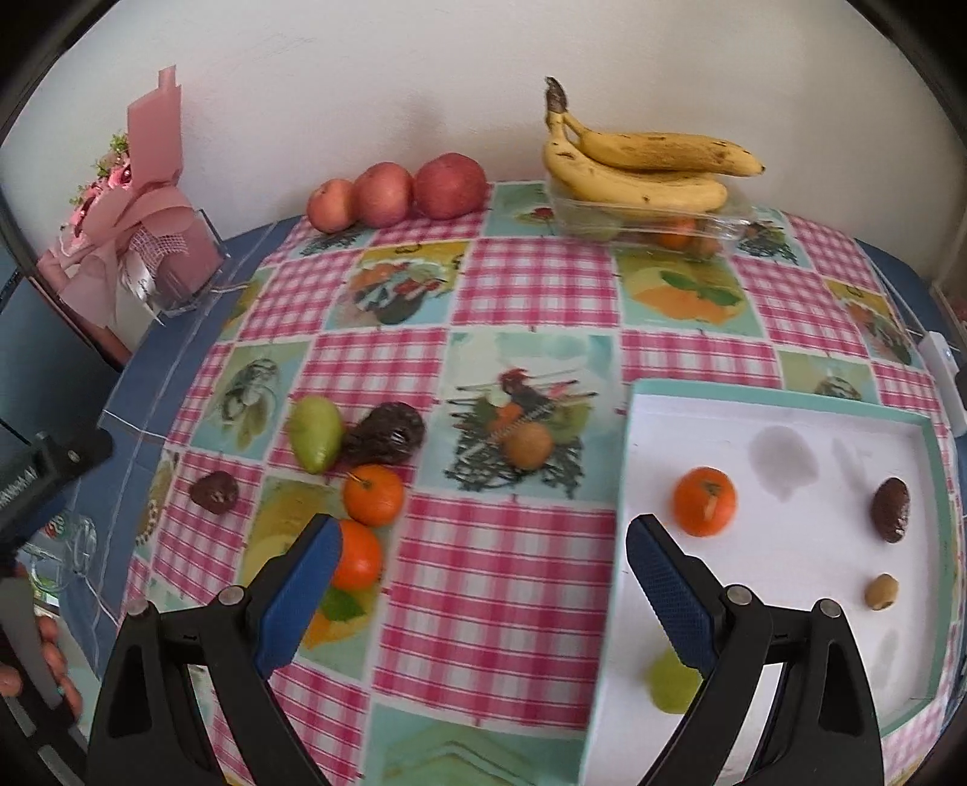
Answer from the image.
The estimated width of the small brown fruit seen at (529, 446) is 2.5 cm.
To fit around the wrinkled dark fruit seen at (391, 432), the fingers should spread 3.5 cm.
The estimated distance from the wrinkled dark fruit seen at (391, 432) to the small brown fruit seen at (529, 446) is 7.8 cm.
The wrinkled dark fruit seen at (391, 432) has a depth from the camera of 20.8 cm.
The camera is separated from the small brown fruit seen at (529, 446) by 19.8 cm.
